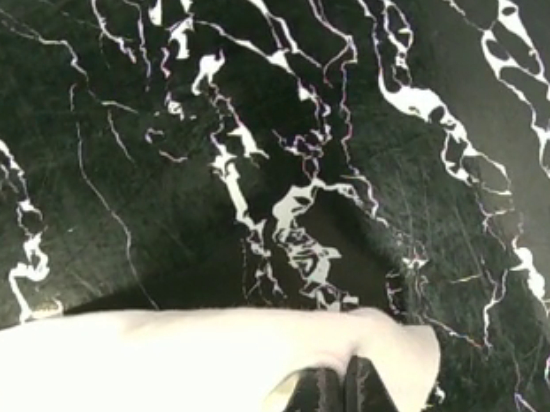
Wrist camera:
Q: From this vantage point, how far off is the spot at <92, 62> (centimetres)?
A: About 35.4 centimetres.
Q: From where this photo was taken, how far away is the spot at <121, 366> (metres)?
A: About 0.338 metres.
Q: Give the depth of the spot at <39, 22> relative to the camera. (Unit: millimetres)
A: About 354 millimetres.
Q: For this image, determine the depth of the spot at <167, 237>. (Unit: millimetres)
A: About 357 millimetres.
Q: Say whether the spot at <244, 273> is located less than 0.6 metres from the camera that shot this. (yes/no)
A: Yes.
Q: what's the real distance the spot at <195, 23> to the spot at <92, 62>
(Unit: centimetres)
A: About 5.3 centimetres.
